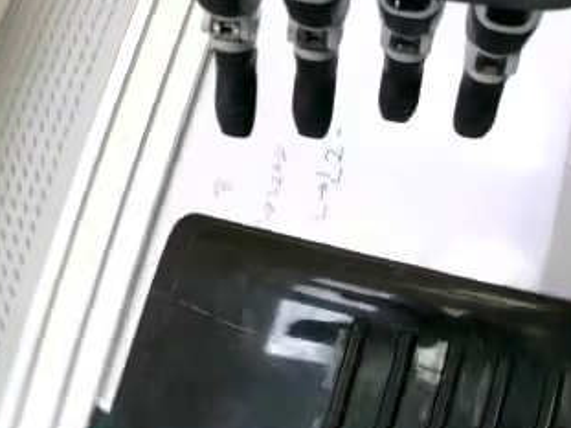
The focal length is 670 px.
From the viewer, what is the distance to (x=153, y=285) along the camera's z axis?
0.857ft

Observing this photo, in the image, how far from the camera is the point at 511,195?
76.0 centimetres

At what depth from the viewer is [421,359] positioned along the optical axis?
0.232m

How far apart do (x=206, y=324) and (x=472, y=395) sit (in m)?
0.101

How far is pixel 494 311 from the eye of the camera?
232 millimetres

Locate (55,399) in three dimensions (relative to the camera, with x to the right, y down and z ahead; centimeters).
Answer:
(-31.5, 25.9, 88.3)

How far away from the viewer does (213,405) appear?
24.8 cm

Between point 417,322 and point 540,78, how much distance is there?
0.635m

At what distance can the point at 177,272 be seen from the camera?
0.855 ft

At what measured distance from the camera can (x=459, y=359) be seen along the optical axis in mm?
229

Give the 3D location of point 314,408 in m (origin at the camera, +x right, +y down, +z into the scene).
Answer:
(0.010, 0.070, 0.238)

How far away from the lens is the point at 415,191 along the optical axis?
0.791 meters

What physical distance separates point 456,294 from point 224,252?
0.289ft

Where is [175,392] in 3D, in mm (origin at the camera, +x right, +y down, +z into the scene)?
(-42, 68, 252)

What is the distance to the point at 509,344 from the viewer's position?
227 millimetres
